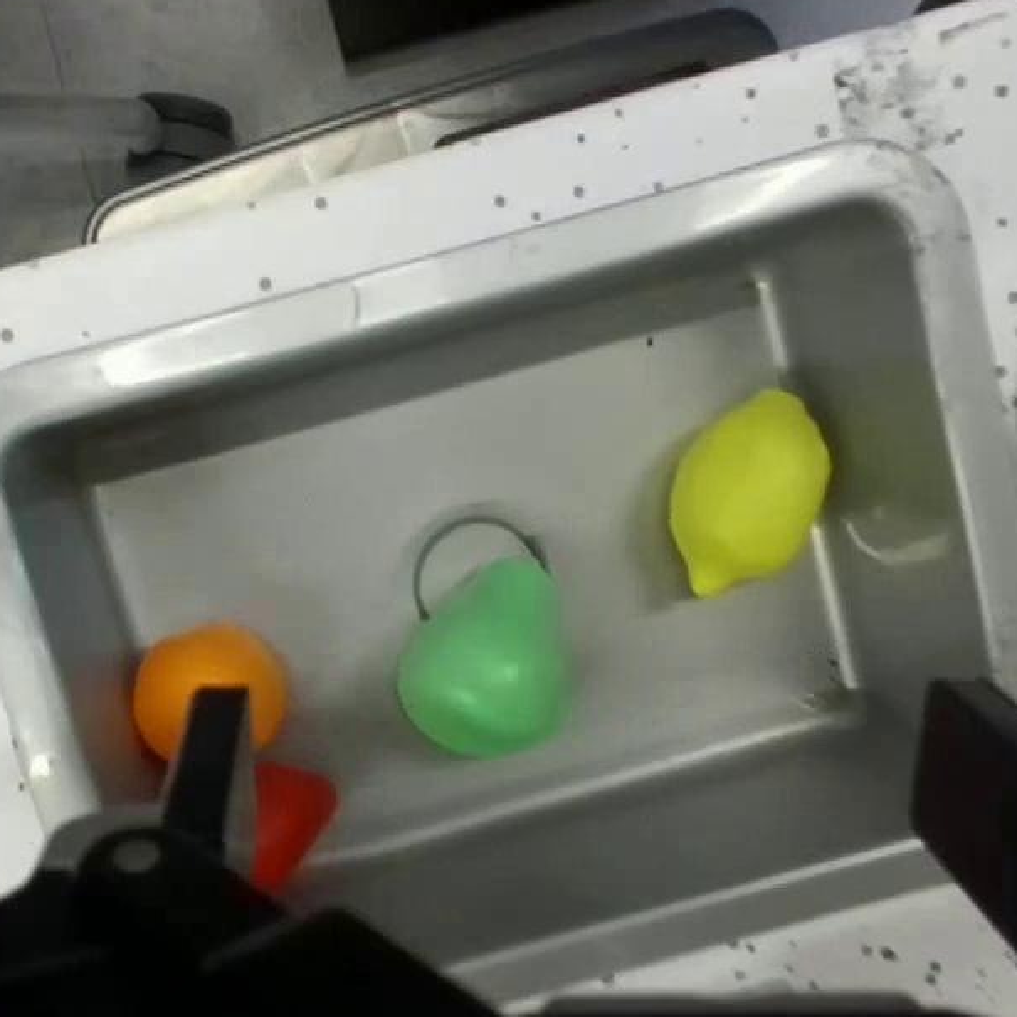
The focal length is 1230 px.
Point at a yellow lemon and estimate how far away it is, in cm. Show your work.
Location: (753, 474)
Opposite edges: (669, 518), (830, 459)
Apparent size = √((830 − 669)² + (518 − 459)²) = 171 px
Actual size ≈ 4.3 cm
Distance from the camera = focal length × actual size / apparent size = 1230 × 4.3 / 171 = 30.9 cm
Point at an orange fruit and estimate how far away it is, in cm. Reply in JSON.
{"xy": [216, 656], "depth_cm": 32.6}
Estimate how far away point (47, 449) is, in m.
0.31
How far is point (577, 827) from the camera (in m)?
0.34
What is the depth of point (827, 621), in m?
0.35
